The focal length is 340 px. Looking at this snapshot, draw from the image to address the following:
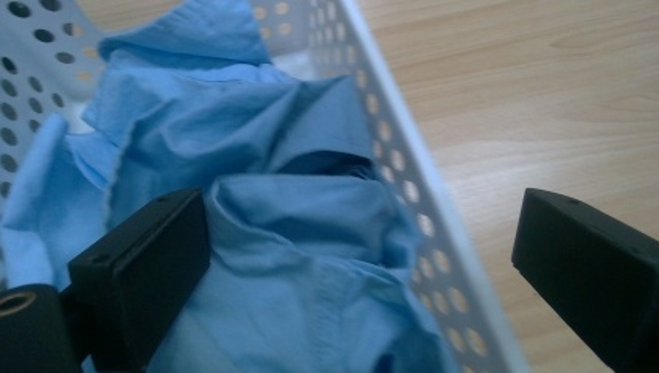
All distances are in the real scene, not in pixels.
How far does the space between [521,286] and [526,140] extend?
0.293ft

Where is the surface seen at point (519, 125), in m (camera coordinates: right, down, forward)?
(0.120, -0.039, 0.212)

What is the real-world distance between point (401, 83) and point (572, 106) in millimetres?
112

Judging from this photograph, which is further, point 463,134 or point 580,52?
point 580,52

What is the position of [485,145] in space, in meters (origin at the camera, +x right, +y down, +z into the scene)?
(0.096, -0.025, 0.206)

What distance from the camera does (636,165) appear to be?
0.204 meters

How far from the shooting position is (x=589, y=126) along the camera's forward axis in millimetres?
212

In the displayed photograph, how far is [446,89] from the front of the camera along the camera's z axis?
22.1 cm

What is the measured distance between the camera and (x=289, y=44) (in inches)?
8.77

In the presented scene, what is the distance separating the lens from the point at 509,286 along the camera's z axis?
17.8 centimetres

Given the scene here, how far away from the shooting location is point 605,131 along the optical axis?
0.211 metres

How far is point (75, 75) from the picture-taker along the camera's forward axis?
0.196 m

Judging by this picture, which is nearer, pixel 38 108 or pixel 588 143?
pixel 38 108

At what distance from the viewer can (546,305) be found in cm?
17.5

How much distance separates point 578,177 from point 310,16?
0.189m

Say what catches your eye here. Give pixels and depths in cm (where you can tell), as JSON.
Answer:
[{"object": "crumpled light-blue cloth", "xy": [257, 195]}, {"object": "white perforated basket", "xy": [404, 163], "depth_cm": 12.5}]

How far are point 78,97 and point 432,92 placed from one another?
0.729ft

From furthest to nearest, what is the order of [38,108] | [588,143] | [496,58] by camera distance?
1. [496,58]
2. [588,143]
3. [38,108]
